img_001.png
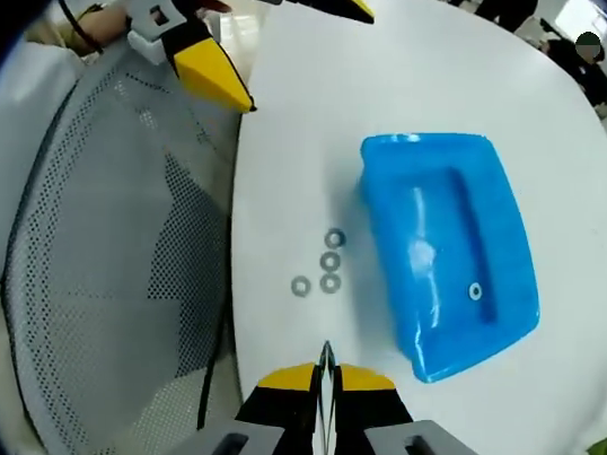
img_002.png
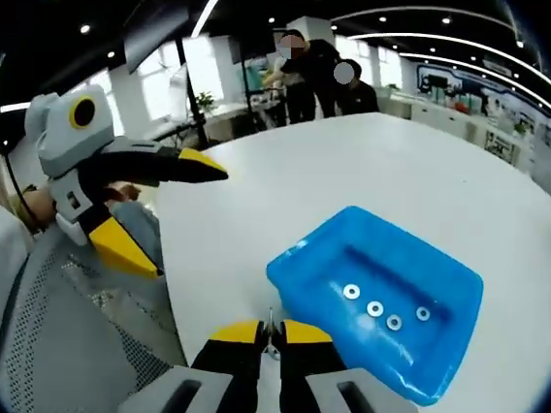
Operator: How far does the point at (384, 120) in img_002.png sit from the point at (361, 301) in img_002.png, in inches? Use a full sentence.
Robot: In the real scene, the point at (361, 301) in img_002.png and the point at (384, 120) in img_002.png are separated by 37.3 inches, point to point.
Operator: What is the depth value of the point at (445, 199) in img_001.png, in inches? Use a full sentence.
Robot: The distance from the camera to the point at (445, 199) in img_001.png is 7.5 inches.
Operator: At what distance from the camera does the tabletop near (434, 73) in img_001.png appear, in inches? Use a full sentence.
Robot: Relative to the camera, the tabletop near (434, 73) in img_001.png sits at a depth of 9.6 inches.
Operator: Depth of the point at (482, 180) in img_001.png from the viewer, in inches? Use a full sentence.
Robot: The z-distance from the camera to the point at (482, 180) in img_001.png is 6.5 inches.
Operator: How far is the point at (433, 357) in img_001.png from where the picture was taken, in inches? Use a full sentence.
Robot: Along the camera's viewing axis, the point at (433, 357) in img_001.png is 5.2 inches out.
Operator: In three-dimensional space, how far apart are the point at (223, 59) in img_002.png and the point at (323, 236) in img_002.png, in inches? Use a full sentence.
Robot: The actual distance between the point at (223, 59) in img_002.png and the point at (323, 236) in img_002.png is close to 175.8 inches.
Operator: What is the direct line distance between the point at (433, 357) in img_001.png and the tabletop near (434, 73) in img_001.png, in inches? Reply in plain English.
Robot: Straight-line distance, the point at (433, 357) in img_001.png to the tabletop near (434, 73) in img_001.png: 13.4 inches.
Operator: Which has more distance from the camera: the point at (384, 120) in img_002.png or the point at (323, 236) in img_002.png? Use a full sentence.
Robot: Seen from the camera, of the point at (323, 236) in img_002.png and the point at (384, 120) in img_002.png the further one is the point at (384, 120) in img_002.png.
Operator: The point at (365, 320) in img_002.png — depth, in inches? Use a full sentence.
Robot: The camera's distance to the point at (365, 320) in img_002.png comes out to 6.0 inches.
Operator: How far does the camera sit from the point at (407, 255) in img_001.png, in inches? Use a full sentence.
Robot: The z-distance from the camera to the point at (407, 255) in img_001.png is 7.1 inches.
